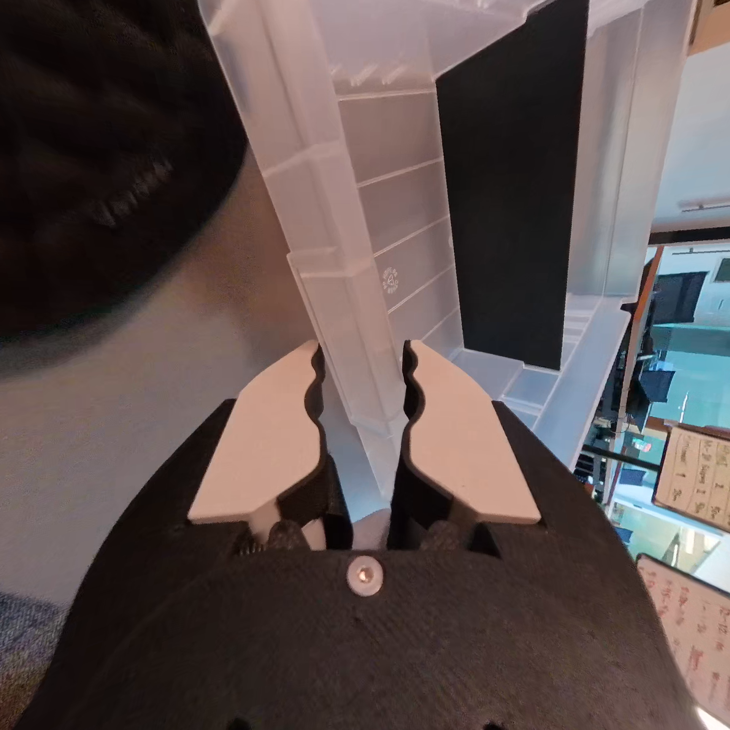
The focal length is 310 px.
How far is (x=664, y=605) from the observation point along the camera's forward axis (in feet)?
2.450

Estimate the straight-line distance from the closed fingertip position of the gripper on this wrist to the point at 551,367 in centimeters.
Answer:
15.3

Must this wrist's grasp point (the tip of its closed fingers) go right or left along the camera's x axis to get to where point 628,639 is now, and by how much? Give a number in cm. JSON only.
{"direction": "right", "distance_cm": 4.0}

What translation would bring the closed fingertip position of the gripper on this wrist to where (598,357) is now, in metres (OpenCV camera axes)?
(0.186, 0.002, 0.099)

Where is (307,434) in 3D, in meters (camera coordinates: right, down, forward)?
(-0.015, 0.018, 0.081)

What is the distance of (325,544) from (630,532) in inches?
243.62

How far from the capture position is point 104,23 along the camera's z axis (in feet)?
0.231

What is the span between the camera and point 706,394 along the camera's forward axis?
4175 mm

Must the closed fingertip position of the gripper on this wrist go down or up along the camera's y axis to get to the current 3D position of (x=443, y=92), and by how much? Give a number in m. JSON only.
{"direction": "up", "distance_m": 0.141}

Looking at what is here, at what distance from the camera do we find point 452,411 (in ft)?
0.292

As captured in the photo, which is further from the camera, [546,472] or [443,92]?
[443,92]

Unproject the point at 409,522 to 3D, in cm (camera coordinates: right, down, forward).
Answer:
(2.3, 8.0, 15.6)

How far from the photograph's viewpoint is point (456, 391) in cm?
9.7

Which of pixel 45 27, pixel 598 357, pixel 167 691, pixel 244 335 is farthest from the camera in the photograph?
pixel 598 357

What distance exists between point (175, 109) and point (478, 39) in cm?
14.9

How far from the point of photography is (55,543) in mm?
94

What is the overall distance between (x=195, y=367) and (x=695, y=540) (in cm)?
671.2

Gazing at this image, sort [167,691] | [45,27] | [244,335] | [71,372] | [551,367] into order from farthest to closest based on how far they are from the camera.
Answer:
[551,367] → [244,335] → [71,372] → [45,27] → [167,691]

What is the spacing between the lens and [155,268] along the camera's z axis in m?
0.093

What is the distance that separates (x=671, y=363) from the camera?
4.209m

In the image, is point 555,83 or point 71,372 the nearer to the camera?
point 71,372

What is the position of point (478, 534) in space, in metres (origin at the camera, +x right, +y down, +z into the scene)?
(0.023, 0.035, 0.063)

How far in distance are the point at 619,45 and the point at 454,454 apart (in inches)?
11.95

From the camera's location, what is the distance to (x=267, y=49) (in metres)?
0.070

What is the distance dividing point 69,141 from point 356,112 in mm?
116

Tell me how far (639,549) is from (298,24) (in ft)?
21.014

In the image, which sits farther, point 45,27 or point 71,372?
point 71,372
